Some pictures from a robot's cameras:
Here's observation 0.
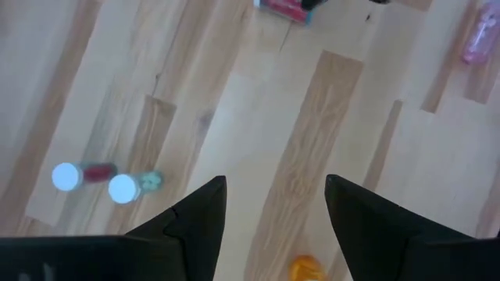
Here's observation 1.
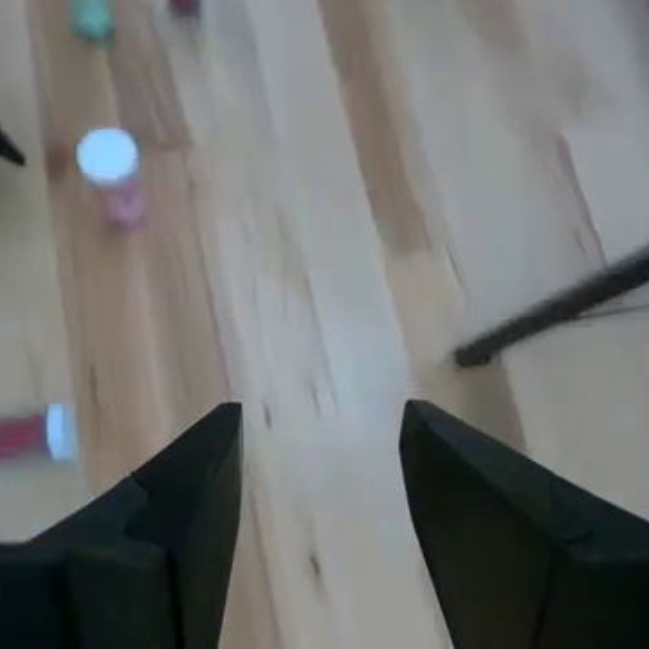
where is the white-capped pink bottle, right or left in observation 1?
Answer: left
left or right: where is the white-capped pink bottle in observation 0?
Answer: right
